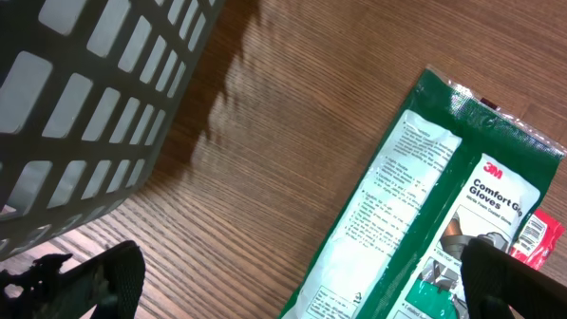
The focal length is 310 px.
Aiming the tool tip at the basket at pixel (x=95, y=90) without moving forward requires 9.1 centimeters to the left and 3.6 centimeters up.
Right now, the green glove packet at pixel (x=428, y=234) is 17.9 centimeters from the gripper tips.
Along the camera's viewing axis, the basket at pixel (x=95, y=90) is 13.4 centimeters out.
